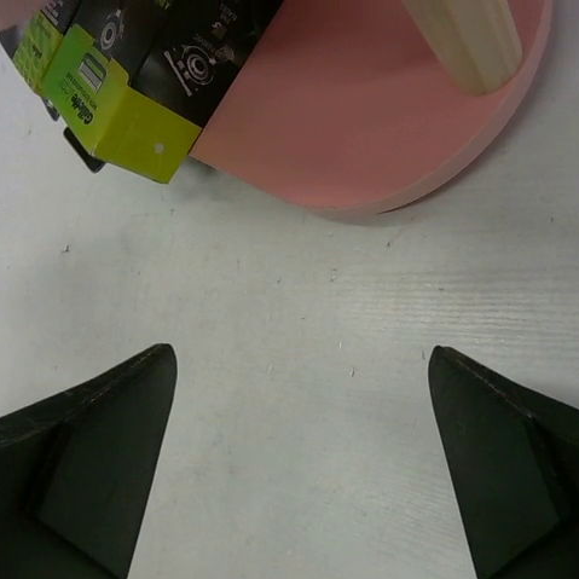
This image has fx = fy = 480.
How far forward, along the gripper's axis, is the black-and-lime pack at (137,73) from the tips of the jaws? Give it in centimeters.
About 16.7 cm, forward only.
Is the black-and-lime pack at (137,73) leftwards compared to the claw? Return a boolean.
true
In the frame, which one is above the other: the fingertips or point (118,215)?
Point (118,215) appears above the fingertips in the frame.
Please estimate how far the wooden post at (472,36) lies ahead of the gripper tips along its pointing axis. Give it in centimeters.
9.3 cm from the fingertips.
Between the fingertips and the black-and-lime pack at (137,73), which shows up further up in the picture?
The black-and-lime pack at (137,73) is further up in the picture.
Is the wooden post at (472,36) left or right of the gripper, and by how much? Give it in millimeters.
I'd say 63 mm to the right.
